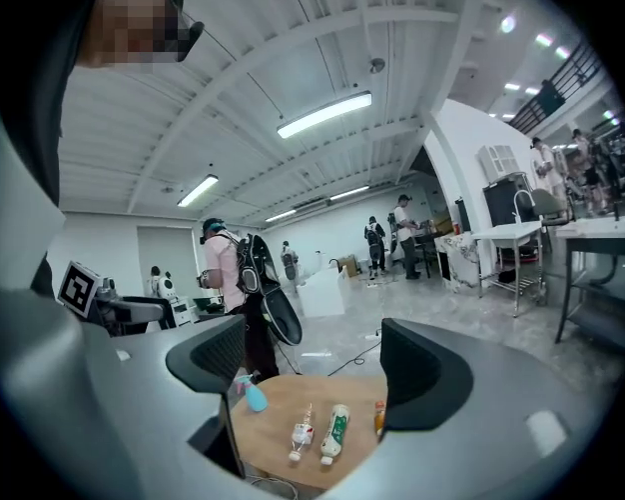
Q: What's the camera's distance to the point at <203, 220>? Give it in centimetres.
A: Roughly 370cm from the viewpoint.
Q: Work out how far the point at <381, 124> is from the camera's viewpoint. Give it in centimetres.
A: That's 199cm.
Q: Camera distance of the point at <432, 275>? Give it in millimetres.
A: I'd say 2595mm.
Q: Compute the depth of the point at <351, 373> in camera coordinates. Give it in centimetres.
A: 105cm.
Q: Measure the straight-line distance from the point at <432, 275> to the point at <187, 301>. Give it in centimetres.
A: 523cm
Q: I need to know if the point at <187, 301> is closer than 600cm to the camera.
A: Yes.
